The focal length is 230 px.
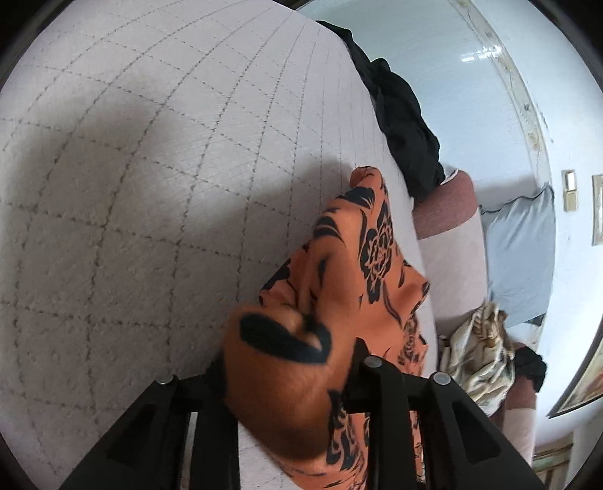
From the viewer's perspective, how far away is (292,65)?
20.6 centimetres

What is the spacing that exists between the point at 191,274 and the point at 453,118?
922 millimetres

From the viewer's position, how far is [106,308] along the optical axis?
6.7 cm

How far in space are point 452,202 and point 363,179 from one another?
50.2 cm

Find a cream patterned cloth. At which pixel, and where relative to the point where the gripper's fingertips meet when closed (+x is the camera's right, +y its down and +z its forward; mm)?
[478,351], offset (602, 276, 430)

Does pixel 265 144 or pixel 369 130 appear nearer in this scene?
pixel 265 144

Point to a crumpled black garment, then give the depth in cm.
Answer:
(403, 124), 42.8 cm

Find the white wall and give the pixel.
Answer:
(471, 94)

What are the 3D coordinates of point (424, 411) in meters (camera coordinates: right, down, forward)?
(0.046, 0.056, 0.063)

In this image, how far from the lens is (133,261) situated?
80 mm

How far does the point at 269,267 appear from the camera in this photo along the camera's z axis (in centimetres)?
14.3

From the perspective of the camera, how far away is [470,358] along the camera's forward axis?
569 millimetres

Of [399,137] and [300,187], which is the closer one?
[300,187]

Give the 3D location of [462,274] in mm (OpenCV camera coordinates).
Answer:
(497, 49, 582)

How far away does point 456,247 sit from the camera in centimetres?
55.6

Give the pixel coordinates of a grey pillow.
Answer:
[520, 256]

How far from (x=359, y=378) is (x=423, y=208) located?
1.955ft

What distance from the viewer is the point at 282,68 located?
0.624 feet

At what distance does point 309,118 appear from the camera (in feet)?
0.691

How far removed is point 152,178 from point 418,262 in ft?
1.712

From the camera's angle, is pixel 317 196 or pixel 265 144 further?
pixel 317 196
